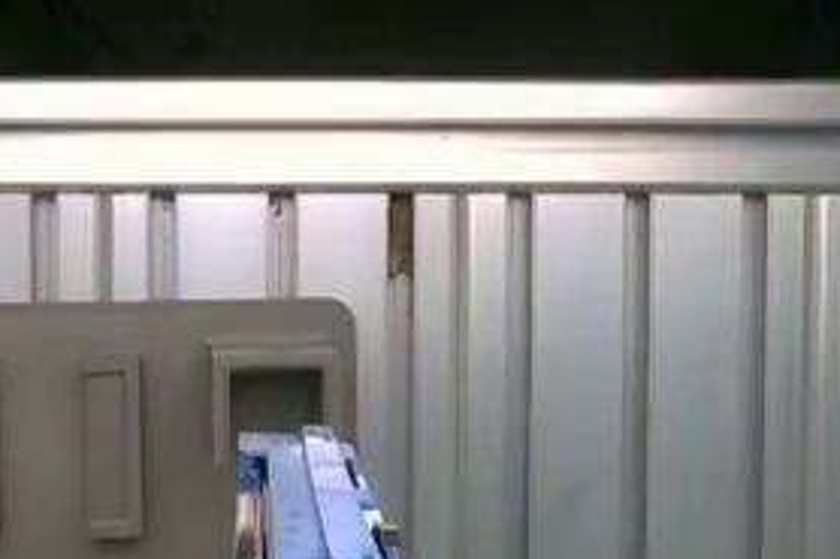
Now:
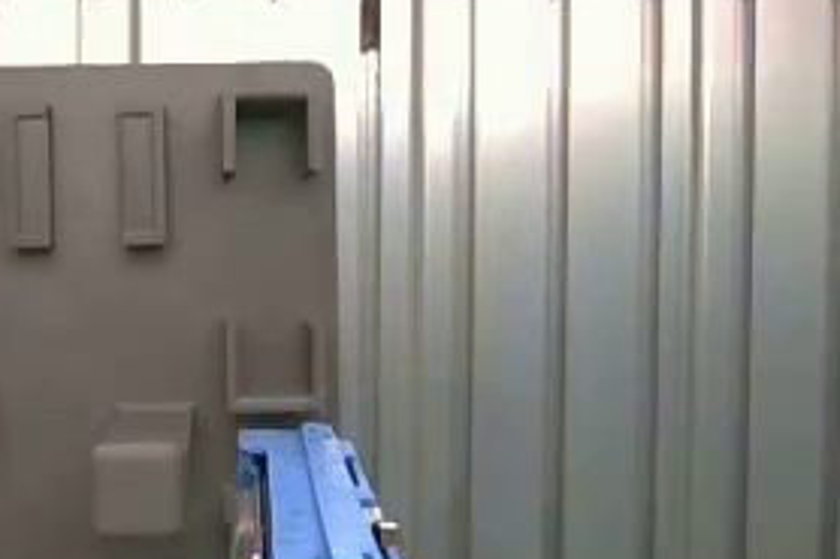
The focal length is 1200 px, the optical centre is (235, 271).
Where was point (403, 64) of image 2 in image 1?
[442, 299]
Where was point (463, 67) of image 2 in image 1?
[517, 301]
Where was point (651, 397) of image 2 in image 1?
out of view
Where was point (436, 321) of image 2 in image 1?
out of view
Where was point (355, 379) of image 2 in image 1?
out of view
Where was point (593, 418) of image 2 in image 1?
out of view
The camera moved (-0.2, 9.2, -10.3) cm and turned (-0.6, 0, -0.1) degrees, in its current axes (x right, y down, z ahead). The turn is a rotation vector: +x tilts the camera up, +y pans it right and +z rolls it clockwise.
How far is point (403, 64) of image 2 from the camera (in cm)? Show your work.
In image 1: (442, 299)
Lens distortion: small
Corrected for the turn = (442, 299) rotated by (0.6, 0, 0.1) degrees = (442, 287)
Shift in y = 287 - 64 = 223 px
Pixels from centre = 287 - 271 = 16 px
Depth = (focal length * move down - pixels from centre * move ahead) / shift = (1200 * 9.2 - 16 * (-10.3)) / 223 = (11040 - (-164.8)) / 223 = 11204.8 / 223 = 50.2 cm
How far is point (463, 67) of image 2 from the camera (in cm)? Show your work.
In image 1: (517, 301)
Lens distortion: small
Corrected for the turn = (517, 301) rotated by (0.6, 0, 0.1) degrees = (517, 289)
Shift in y = 289 - 67 = 222 px
Pixels from centre = 289 - 271 = 18 px
Depth = (focal length * move down - pixels from centre * move ahead) / shift = (1200 * 9.2 - 18 * (-10.3)) / 222 = (11040 - (-185.4)) / 222 = 11225.4 / 222 = 50.6 cm
